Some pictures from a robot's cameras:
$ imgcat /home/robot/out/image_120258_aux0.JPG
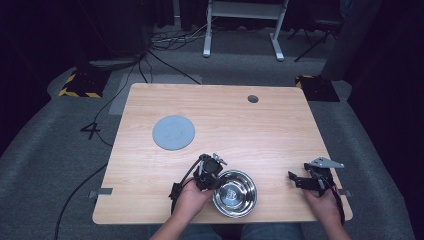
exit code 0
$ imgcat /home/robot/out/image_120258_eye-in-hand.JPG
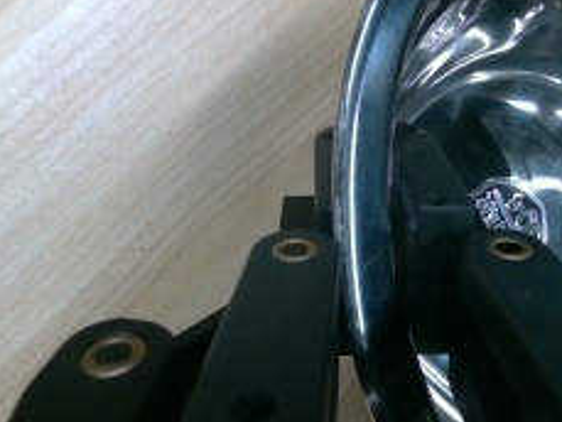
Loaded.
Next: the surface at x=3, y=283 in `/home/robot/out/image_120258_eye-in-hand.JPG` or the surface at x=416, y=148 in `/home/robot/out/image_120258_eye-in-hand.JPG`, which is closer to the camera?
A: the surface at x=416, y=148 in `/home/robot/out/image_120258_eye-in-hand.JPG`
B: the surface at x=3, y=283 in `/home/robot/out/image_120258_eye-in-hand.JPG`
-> A
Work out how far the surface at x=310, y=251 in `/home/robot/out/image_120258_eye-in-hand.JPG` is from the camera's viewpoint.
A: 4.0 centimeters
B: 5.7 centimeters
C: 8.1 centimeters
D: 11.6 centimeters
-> C
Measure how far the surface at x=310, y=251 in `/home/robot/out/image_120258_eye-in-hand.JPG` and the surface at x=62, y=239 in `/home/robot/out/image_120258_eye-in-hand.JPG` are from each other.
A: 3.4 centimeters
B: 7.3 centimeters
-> B
